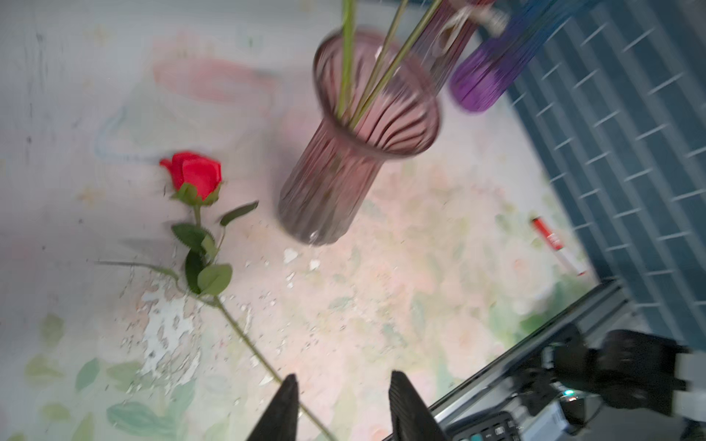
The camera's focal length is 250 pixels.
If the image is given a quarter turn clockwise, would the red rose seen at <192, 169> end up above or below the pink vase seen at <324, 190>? Above
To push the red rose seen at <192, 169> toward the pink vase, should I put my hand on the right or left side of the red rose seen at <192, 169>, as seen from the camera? Left
